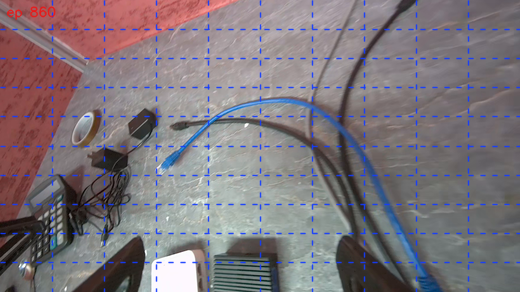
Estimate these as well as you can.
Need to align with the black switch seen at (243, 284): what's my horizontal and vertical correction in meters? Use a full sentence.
The gripper is lined up with the black switch seen at (243, 284) once it moves 0.007 m to the right and 0.131 m down.
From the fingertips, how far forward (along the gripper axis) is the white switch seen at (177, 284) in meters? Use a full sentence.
Only counting the approach direction, the white switch seen at (177, 284) is forward of the fingertip plane by 0.077 m.
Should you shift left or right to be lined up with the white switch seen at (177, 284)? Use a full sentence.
To reach the white switch seen at (177, 284), the hand has to go left.
